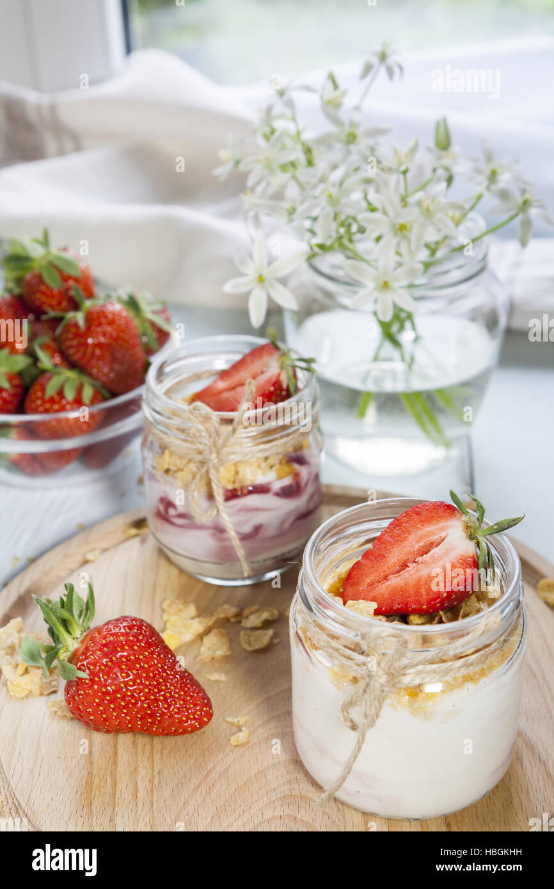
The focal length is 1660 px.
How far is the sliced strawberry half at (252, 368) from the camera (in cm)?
55.4
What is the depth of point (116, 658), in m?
0.504
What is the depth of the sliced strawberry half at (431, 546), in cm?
47.7
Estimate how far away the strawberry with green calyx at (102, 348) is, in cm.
64.0
